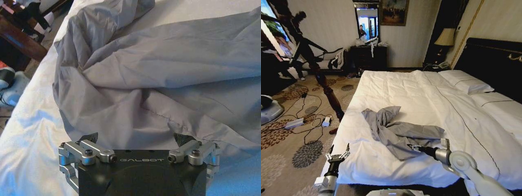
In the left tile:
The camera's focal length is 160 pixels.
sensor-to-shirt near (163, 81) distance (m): 0.246
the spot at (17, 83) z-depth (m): 2.190
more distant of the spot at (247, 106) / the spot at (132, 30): spot at (132, 30)
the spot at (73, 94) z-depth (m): 0.339
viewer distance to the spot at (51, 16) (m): 3.892
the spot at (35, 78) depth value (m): 0.659
